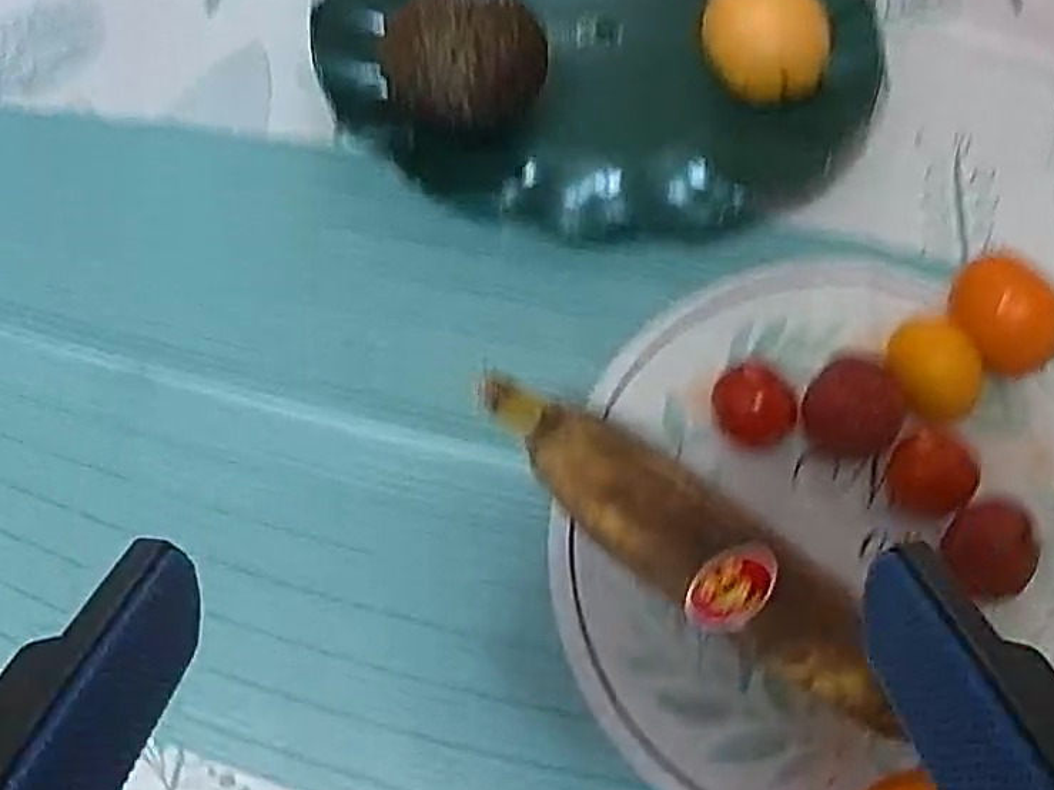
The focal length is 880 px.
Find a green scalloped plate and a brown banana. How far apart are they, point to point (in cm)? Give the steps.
Green scalloped plate: at (632, 140), depth ≈ 33.4 cm
Brown banana: at (639, 501), depth ≈ 22.5 cm
Offset across the image ≈ 11.6 cm
Depth offset = 33.4 - 22.5 = 10.9 cm
Total distance = √(offset across the image² + depth offset²) = √(11.6² + 10.9²) = 15.9 cm
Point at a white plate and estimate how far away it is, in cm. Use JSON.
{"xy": [758, 765], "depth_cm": 22.0}
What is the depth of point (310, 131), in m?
0.35
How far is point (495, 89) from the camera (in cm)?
30.2
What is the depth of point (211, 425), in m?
0.28
